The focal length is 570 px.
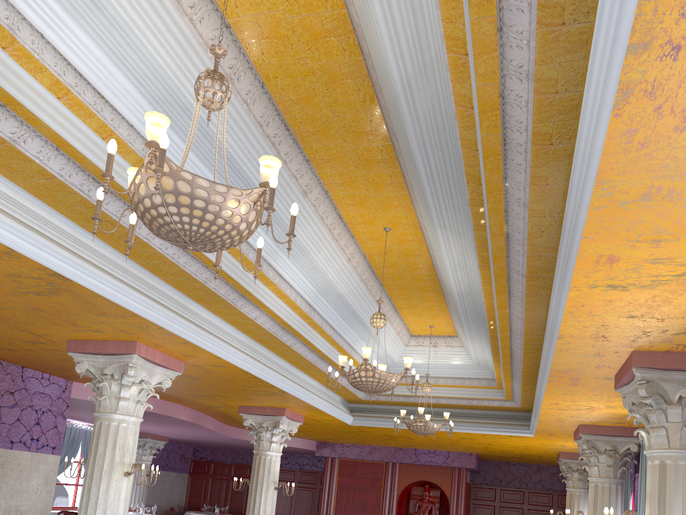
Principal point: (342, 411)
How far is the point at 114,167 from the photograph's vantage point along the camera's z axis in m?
4.46

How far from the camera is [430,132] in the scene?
4.37 meters

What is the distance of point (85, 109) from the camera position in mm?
3974

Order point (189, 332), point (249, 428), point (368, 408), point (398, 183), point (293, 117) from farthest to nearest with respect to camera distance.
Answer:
point (249, 428)
point (368, 408)
point (189, 332)
point (398, 183)
point (293, 117)

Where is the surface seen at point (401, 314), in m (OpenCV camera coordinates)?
(1.05, -1.74, 10.31)

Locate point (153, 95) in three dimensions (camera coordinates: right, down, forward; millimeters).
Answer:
(-1410, -2346, 4258)

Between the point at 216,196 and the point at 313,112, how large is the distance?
2.79 meters

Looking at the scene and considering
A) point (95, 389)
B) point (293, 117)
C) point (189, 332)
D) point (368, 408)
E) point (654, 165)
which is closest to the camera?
point (654, 165)

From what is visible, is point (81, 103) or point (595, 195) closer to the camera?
point (595, 195)

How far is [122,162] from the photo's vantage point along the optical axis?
4521 millimetres

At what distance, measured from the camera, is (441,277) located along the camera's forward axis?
7.85 meters

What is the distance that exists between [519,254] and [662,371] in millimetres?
1796

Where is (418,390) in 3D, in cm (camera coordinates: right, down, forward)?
(161, -45, 1223)

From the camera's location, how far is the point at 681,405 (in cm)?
535

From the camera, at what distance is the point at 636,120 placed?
229 centimetres

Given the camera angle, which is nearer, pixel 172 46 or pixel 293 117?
pixel 172 46

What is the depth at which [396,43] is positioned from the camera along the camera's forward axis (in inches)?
141

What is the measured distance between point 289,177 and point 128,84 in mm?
1883

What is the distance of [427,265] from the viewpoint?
805 cm

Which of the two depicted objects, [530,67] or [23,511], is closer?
[530,67]

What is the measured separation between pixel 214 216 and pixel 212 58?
2182 mm

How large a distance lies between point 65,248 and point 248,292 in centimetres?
234

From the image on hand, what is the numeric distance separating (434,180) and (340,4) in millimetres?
1586
